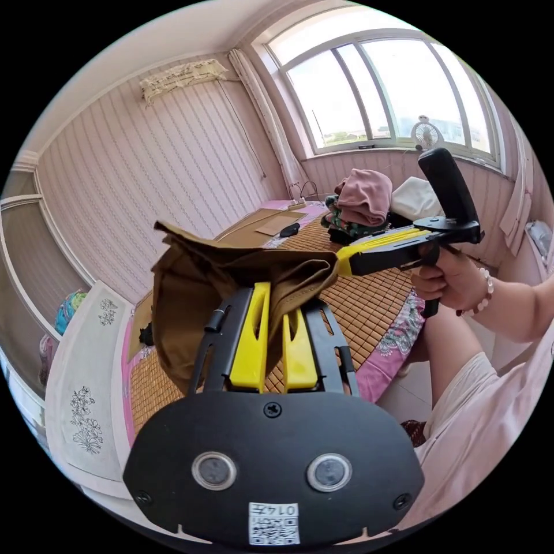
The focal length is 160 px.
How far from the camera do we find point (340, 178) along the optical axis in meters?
1.876

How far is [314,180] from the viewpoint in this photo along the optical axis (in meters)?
2.219

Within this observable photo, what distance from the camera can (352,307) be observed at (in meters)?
0.693

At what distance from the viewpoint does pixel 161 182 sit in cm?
149.0

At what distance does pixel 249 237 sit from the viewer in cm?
171.8

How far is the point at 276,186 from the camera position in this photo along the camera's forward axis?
2442 millimetres

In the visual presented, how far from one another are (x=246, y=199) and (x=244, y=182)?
27.0cm

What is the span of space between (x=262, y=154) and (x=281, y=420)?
289.1 cm

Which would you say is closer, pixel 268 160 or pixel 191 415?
pixel 191 415

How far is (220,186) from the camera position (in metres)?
1.967

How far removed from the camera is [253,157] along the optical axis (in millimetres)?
2021

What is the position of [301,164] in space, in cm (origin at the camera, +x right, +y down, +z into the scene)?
(34.4, -188.1, 217.7)

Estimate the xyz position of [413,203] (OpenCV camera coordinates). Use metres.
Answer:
(0.711, -0.425, 0.628)

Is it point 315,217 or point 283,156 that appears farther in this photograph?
point 283,156

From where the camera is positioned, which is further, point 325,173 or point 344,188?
point 325,173

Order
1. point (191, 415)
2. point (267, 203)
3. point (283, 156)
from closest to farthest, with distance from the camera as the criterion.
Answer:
1. point (191, 415)
2. point (283, 156)
3. point (267, 203)

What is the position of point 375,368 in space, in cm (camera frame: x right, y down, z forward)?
(34.6, 30.7, 48.3)

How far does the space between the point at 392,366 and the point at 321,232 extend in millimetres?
1056

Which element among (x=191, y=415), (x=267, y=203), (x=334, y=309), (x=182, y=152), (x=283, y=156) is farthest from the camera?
(x=267, y=203)

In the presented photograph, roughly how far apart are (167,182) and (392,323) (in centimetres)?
256.5

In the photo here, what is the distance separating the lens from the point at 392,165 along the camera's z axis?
49.24 inches

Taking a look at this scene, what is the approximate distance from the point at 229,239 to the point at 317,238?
115.3 cm

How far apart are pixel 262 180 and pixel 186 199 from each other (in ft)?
3.923
